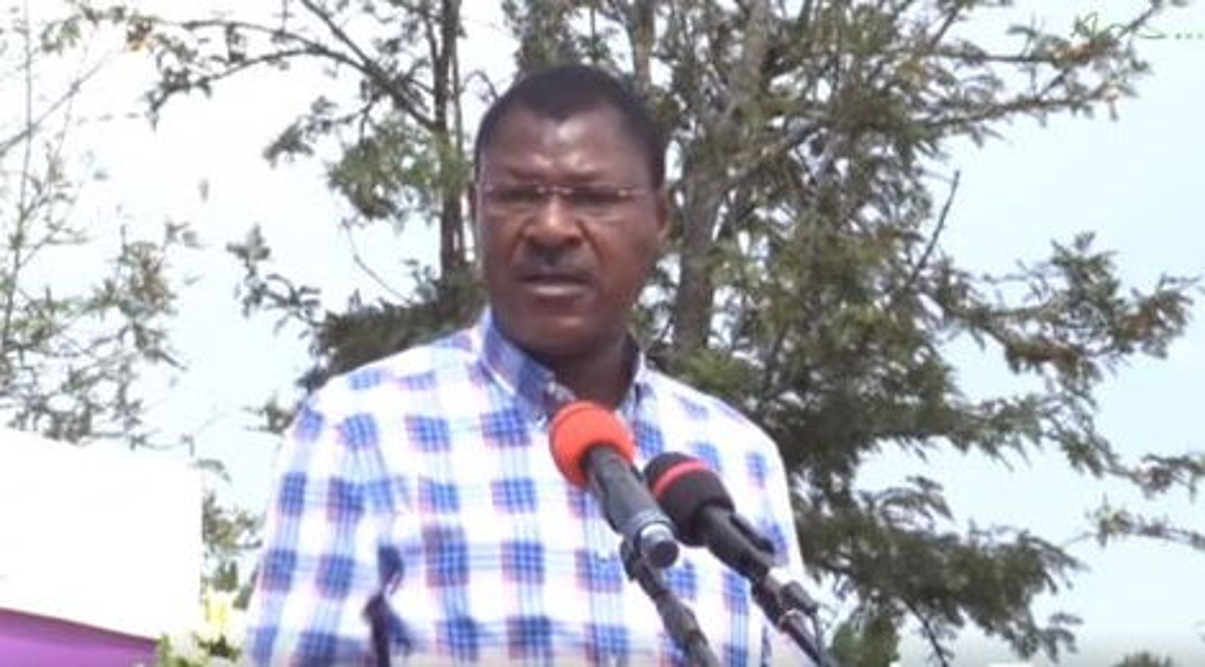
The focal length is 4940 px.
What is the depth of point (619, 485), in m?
3.88
